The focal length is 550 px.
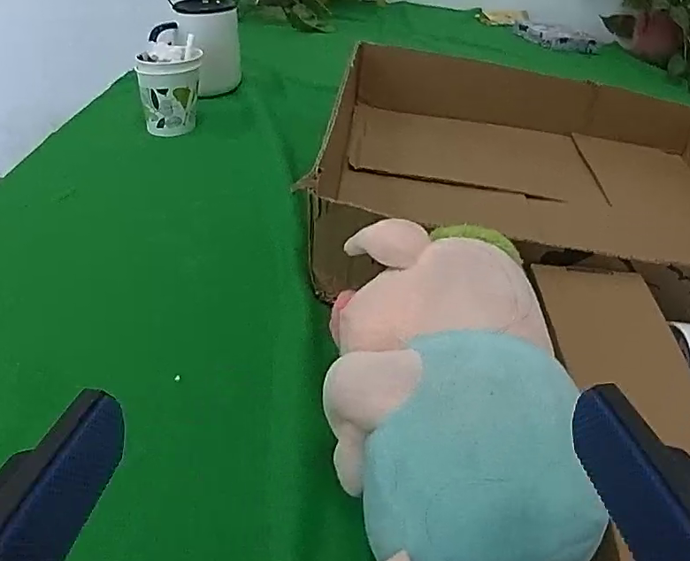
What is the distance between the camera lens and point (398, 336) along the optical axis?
0.24m

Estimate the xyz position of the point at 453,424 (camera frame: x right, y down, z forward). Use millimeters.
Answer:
(38, 51, 185)

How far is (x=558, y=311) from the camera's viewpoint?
0.997 ft

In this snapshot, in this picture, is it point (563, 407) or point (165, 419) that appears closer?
point (563, 407)

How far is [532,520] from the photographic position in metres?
0.16

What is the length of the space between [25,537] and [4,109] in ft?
6.57

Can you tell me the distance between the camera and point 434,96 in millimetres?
664

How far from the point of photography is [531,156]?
0.58m

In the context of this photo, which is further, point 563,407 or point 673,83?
point 673,83

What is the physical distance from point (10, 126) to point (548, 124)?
177.7cm

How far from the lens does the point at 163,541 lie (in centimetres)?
22.9

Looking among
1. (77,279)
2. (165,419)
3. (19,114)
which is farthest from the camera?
(19,114)

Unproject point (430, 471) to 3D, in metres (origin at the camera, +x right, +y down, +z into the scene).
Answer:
(0.029, 0.065, 0.176)

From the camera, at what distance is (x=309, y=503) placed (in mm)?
255

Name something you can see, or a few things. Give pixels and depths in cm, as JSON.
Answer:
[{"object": "plush pig", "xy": [461, 424], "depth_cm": 18.5}]

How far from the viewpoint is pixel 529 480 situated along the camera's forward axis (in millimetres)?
169

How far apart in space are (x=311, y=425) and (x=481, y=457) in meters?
0.14

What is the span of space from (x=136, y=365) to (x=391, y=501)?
196 millimetres
